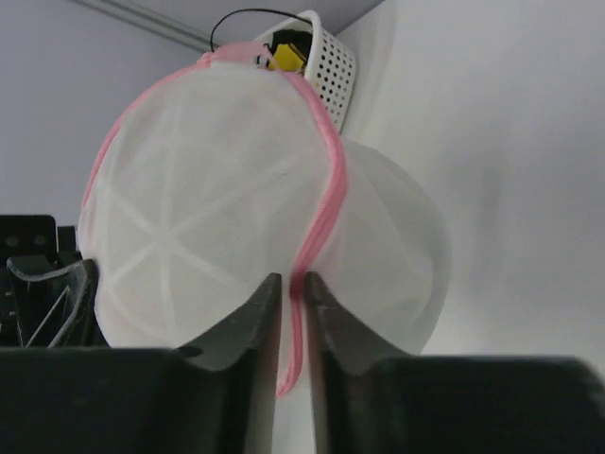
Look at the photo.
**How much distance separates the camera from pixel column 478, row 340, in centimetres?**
approx. 28.9 centimetres

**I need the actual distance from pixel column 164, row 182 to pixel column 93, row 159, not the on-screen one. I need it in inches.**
approx. 24.7 inches

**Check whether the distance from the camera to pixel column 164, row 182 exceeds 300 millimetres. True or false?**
false

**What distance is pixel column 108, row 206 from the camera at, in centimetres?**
approx. 17.4 centimetres

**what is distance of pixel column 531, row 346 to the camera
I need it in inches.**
approx. 10.0 inches

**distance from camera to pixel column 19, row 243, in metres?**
approx. 0.285 metres

